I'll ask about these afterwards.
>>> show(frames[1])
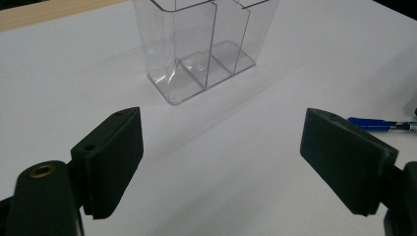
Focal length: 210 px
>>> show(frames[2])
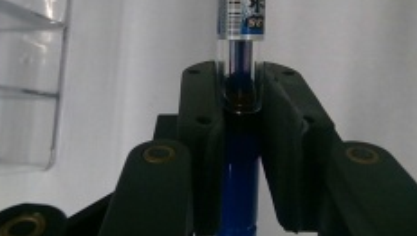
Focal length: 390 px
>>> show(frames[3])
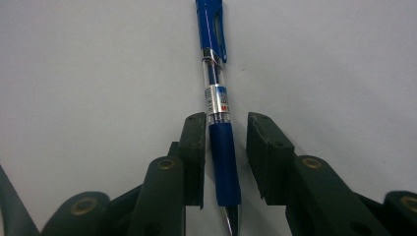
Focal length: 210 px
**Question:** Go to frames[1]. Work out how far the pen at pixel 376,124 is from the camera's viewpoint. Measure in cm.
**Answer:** ~22.4 centimeters.

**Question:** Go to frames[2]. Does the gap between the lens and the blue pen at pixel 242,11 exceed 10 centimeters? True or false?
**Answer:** False.

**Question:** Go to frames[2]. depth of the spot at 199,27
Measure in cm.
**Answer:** ~20.0 centimeters.

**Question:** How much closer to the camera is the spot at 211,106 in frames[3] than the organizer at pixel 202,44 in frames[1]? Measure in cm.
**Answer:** 8.7 centimeters.

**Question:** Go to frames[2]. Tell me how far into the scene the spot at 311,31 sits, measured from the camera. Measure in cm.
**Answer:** ~18.1 centimeters.

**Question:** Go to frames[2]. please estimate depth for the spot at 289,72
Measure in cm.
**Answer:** ~9.7 centimeters.

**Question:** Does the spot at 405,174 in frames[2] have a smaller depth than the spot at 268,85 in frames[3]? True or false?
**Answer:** True.

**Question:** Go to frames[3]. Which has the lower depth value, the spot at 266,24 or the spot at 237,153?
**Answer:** The spot at 237,153.

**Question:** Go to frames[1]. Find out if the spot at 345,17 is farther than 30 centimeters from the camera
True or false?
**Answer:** True.

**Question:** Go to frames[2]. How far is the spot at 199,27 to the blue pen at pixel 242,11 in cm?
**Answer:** ~12.0 centimeters.

